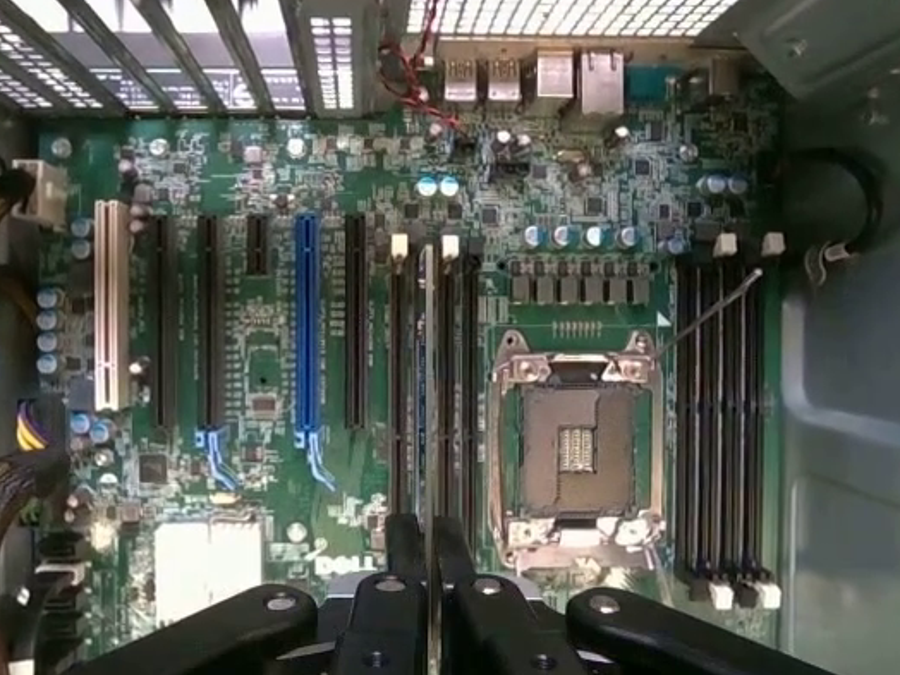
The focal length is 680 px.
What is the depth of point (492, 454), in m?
0.291
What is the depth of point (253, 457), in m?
0.289
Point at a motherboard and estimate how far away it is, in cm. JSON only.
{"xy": [253, 394], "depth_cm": 29.1}
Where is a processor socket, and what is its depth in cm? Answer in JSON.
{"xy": [576, 445], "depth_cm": 29.1}
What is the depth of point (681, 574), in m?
0.290
